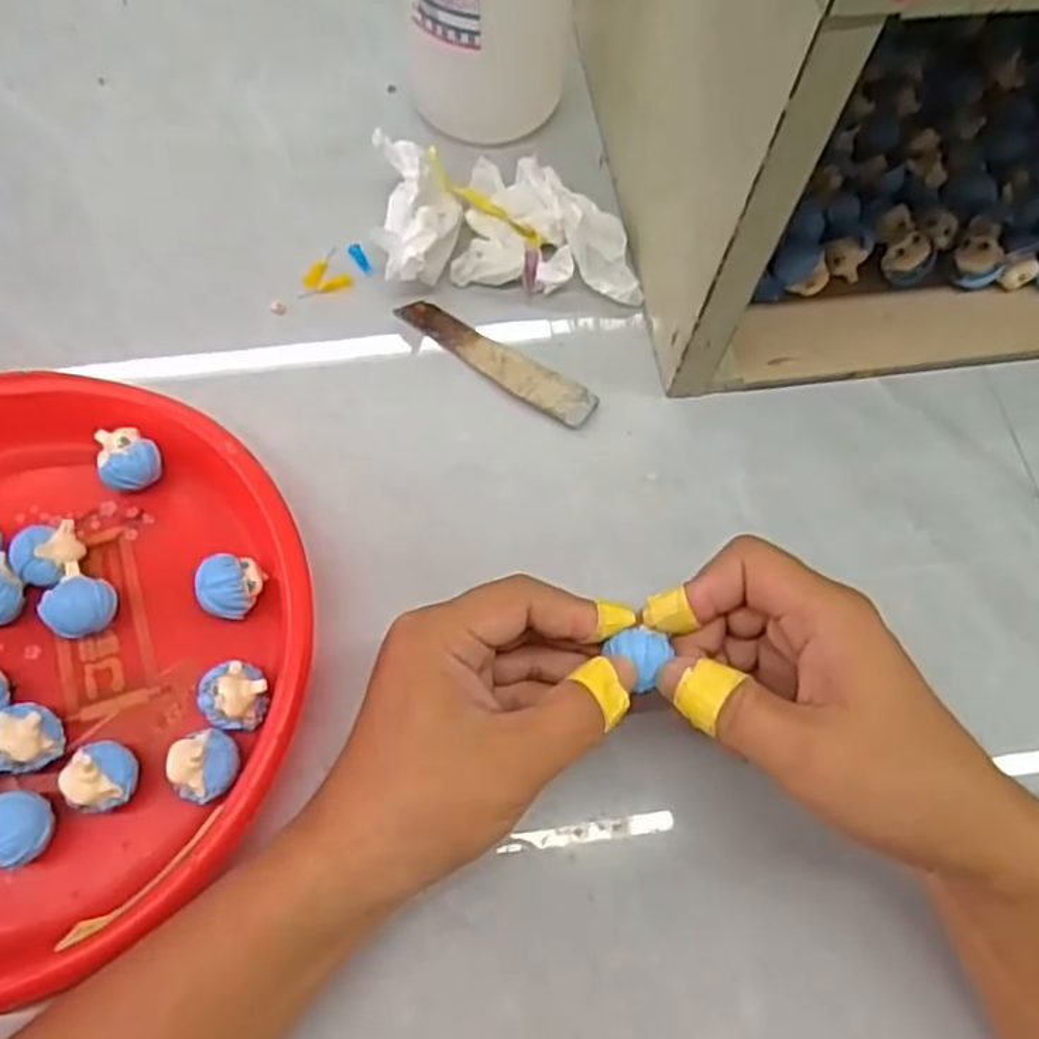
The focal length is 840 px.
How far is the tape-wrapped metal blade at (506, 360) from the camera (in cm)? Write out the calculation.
Edge pixels: (397, 308), (591, 415)
Real size ≈ 11.7 cm
Apparent size = sqrt((591 - 397)^2 + (415 - 308)^2) = 222 px
Depth = focal length * real size / apparent size = 840 * 11.7 / 222 = 44.3 cm
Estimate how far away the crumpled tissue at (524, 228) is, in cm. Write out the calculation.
Edge pixels: (373, 236), (631, 264)
Real size ≈ 14.0 cm
Apparent size = sqrt((631 - 373)^2 + (264 - 236)^2) = 260 px
Depth = focal length * real size / apparent size = 840 * 14.0 / 260 = 45.2 cm
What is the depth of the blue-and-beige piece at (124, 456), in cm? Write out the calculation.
Edge pixels: (95, 460), (162, 460)
Real size ≈ 3.2 cm
Apparent size = 162 - 95 = 67 px
Depth = focal length * real size / apparent size = 840 * 3.2 / 67 = 40.1 cm
